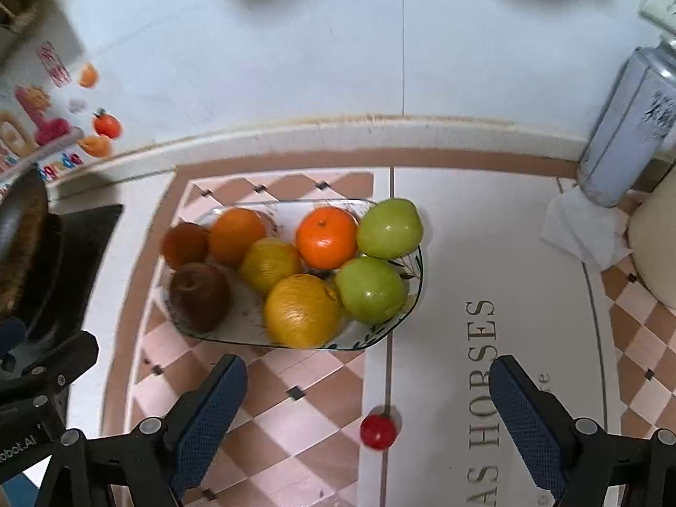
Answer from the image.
Q: If the image were flipped vertically, which would be further left, the green fruit at x=390, y=230 or the dark brown fruit at x=198, y=289?
A: the dark brown fruit
Q: If a flashlight at the dark brown fruit at x=198, y=289 were aimed straight at the lemon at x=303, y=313, which way across the photo would its beam point, left or right?
A: right
Q: With y measured upward from the image's bottom edge, is the y of the green fruit at x=390, y=230 greater than the y of the lemon?
A: yes
